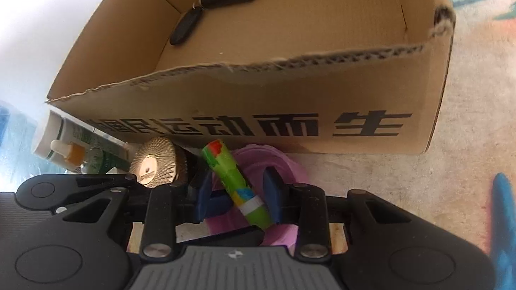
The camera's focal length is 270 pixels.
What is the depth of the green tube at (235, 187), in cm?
15.3
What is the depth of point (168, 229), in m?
0.07
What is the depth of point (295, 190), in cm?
9.7
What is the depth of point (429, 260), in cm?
4.4
